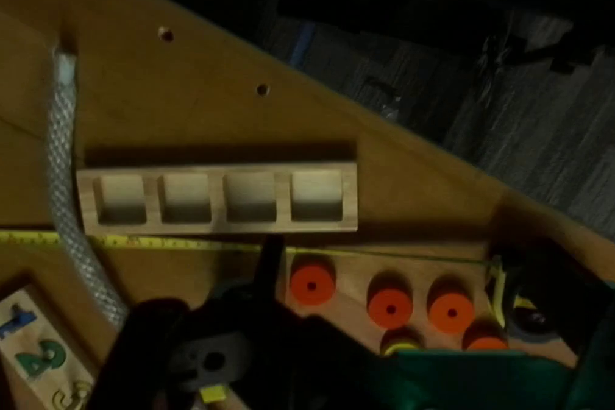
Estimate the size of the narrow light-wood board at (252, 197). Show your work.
True size: about 21.2 cm
Opposite edges: (79, 201), (356, 196)
Apparent size = sqrt((356 - 79)^2 + (201 - 196)^2) = 277 px
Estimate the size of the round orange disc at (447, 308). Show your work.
True size: about 3.5 cm
Opposite edges: (436, 297), (467, 328)
Apparent size = sqrt((467 - 436)^2 + (328 - 297)^2) = 44 px
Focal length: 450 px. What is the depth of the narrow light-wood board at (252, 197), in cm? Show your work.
Depth = focal length * true size / apparent size = 450 * 21.2 / 277 = 34.4 cm
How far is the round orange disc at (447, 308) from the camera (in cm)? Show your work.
Depth = focal length * true size / apparent size = 450 * 3.5 / 44 = 35.8 cm
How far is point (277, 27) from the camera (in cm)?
117.5
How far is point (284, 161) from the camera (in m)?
0.335
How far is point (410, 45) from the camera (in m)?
1.153
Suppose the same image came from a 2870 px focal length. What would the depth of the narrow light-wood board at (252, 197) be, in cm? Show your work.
Depth = focal length * true size / apparent size = 2870 * 21.2 / 277 = 219.7 cm
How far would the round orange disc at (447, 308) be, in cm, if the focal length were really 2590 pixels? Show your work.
Depth = focal length * true size / apparent size = 2590 * 3.5 / 44 = 206.0 cm
